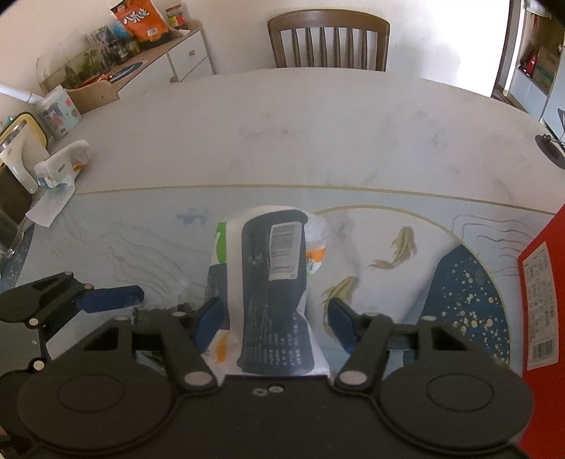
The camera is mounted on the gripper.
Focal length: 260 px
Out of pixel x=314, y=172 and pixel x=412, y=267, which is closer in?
pixel x=412, y=267
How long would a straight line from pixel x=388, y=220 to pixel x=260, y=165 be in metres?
0.142 m
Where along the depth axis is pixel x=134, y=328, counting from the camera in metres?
0.078 m
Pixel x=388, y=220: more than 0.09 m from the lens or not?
yes
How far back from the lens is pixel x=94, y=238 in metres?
0.256 m
